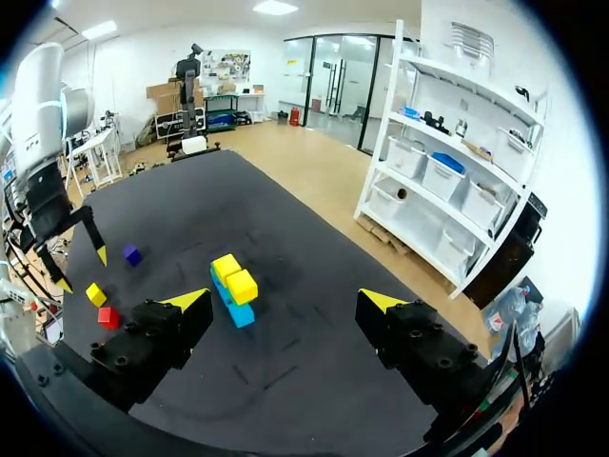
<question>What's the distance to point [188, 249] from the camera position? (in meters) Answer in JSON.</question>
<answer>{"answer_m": 0.38}</answer>
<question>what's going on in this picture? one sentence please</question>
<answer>a robot gripper with yellow-tipped fingers is over a dark table with some colorful blocks on it, in a bright room with white shelves and another robot arm on the left.</answer>
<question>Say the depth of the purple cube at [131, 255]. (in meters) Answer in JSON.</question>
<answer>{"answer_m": 0.31}</answer>
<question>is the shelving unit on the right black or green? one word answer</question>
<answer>white</answer>
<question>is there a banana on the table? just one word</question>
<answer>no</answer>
